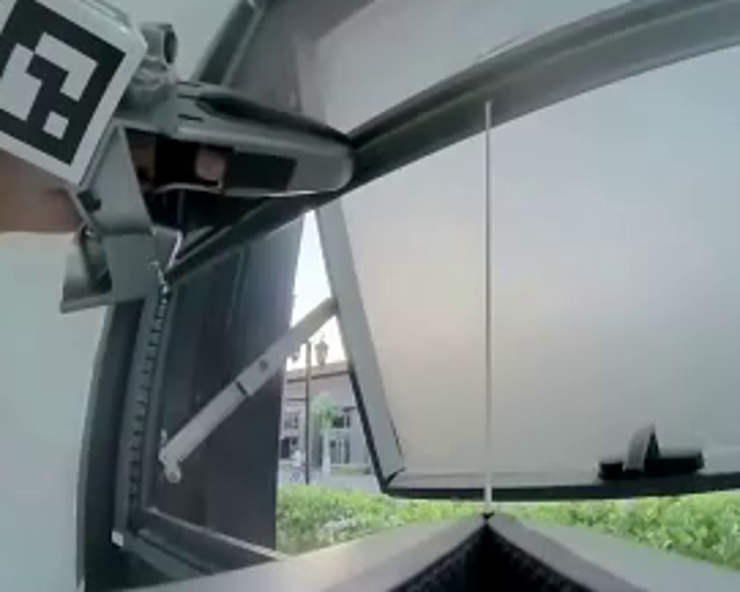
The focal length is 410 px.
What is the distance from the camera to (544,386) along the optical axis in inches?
18.43

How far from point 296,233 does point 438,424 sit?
36.1 centimetres

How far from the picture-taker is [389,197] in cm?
60.3

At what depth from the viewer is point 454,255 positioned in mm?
539

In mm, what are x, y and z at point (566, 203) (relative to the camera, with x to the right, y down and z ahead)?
(223, -112, 436)

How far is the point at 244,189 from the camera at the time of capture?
217mm

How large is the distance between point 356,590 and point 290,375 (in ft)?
1.725

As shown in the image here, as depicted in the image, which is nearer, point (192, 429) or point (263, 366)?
point (192, 429)

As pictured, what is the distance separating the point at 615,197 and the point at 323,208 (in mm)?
424

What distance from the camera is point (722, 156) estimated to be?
1.045 feet

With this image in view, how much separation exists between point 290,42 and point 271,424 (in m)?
0.598

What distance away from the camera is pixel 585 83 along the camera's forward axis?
0.534 ft

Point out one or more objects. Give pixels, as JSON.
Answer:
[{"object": "thin cord", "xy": [487, 317]}]

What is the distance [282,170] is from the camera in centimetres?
21.9

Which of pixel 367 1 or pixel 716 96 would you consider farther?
pixel 367 1

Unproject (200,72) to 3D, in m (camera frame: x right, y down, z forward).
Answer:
(-0.267, -0.329, 0.594)

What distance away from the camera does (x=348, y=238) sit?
2.159 feet

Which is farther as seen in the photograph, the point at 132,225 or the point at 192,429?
the point at 192,429
